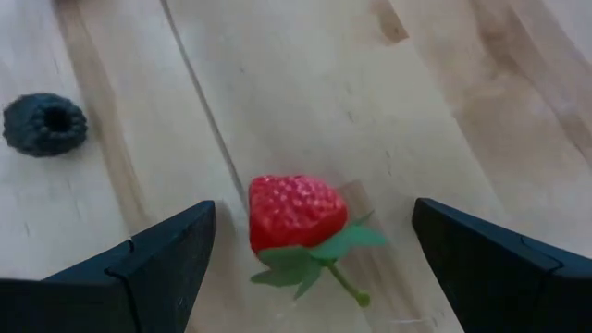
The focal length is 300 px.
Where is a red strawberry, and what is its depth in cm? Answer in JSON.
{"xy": [299, 209], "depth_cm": 8.9}
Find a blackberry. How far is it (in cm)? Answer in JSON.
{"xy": [46, 128], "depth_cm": 10.2}
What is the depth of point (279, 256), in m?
0.085
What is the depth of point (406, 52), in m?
0.119
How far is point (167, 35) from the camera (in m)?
0.123
